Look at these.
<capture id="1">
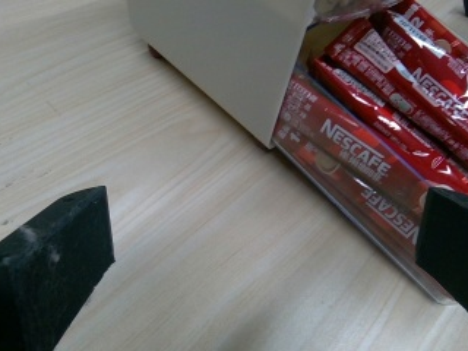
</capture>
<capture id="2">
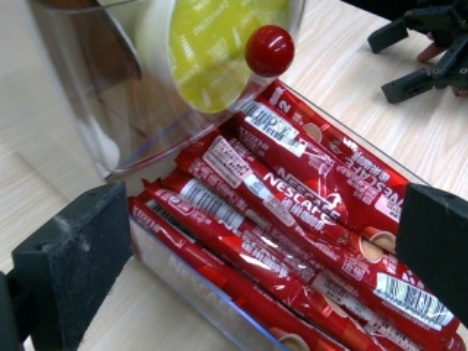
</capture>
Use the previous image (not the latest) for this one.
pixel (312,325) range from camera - 16 cm
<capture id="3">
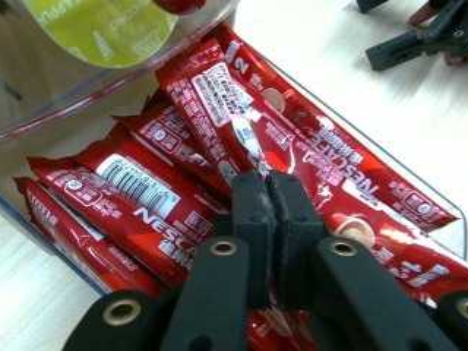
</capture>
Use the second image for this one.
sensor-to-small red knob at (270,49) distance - 11 cm
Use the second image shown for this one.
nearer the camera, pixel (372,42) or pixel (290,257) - pixel (290,257)
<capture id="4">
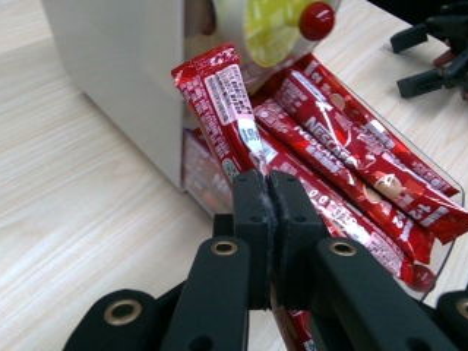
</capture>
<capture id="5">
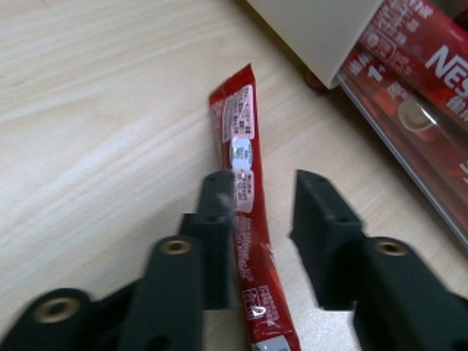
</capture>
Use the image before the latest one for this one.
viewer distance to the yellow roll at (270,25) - 16 cm
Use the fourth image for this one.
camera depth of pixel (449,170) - 30 cm
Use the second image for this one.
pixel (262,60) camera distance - 11 cm
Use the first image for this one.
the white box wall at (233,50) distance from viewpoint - 18 cm
